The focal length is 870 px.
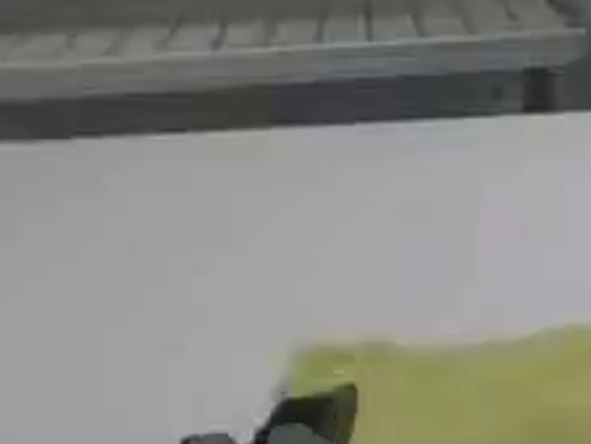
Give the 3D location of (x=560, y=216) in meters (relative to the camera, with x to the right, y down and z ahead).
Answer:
(0.134, -0.002, 0.423)

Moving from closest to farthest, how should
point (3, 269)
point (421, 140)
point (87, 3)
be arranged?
1. point (3, 269)
2. point (421, 140)
3. point (87, 3)

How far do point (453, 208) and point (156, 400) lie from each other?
0.185 meters

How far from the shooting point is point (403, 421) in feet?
0.981

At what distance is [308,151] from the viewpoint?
532mm

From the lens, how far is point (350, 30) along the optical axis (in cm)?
101.7

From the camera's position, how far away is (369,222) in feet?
1.445

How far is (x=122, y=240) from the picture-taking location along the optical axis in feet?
1.475

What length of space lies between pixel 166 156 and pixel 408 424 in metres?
0.295

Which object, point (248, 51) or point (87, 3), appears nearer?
point (248, 51)

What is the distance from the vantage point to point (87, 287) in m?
0.410

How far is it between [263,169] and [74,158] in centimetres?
12.1

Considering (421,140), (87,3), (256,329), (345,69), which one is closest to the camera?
(256,329)

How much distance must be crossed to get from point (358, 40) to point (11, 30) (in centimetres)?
43.6

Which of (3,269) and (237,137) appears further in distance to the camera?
(237,137)

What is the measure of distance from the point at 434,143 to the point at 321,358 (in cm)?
22.8

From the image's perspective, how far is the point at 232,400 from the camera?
32.3cm

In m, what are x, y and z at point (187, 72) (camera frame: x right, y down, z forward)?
(-0.111, -0.163, 0.978)

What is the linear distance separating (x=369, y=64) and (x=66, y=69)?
1.044 ft

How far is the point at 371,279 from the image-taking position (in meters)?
0.389

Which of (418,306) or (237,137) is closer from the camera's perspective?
(418,306)

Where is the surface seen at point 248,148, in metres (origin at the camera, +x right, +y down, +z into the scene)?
(-0.026, -0.045, 0.545)

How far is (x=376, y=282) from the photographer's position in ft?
1.266
